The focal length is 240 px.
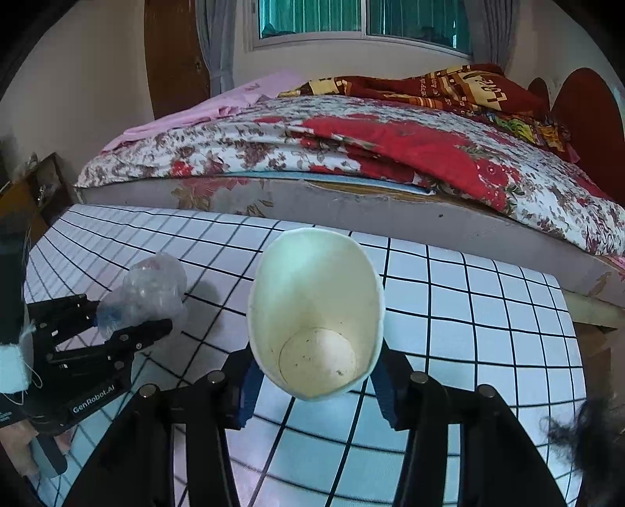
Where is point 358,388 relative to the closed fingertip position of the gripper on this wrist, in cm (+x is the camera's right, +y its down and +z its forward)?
(3.0, 4.8, 2.4)

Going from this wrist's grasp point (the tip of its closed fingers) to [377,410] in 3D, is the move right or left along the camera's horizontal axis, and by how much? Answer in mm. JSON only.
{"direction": "right", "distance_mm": 42}

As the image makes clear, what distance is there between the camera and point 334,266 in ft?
0.391

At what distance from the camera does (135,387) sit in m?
0.147

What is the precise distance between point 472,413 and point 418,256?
198 mm

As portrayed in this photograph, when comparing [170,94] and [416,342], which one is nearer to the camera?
[416,342]

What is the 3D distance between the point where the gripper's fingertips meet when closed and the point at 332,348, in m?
0.014

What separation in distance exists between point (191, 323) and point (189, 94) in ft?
7.176

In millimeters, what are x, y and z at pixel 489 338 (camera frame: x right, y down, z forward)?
(156, 62, 166)

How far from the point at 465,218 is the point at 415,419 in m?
0.286

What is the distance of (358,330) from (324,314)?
0.079 feet

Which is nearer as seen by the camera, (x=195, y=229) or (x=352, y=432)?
(x=352, y=432)

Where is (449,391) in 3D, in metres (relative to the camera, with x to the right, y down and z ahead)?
(0.051, 0.047, 0.072)

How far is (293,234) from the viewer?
11.8cm

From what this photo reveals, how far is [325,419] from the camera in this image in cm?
13.8

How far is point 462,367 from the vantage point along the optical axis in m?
0.153

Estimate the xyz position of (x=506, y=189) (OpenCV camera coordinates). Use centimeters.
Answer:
(25.8, -10.7, 23.3)

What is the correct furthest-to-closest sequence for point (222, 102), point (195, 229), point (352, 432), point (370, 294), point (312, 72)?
point (312, 72), point (222, 102), point (195, 229), point (352, 432), point (370, 294)

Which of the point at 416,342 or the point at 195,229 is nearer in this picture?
the point at 416,342

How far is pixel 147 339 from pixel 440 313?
0.236 m

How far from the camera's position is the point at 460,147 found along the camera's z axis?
0.281m

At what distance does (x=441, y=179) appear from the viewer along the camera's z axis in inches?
10.18

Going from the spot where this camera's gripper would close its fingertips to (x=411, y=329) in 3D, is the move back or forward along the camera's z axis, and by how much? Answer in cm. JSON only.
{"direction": "forward", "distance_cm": 5.3}

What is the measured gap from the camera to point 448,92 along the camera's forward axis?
2.446ft

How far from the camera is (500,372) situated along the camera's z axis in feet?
0.466

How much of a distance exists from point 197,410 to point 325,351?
0.084 meters

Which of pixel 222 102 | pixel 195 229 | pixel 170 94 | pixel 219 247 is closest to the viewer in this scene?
pixel 219 247
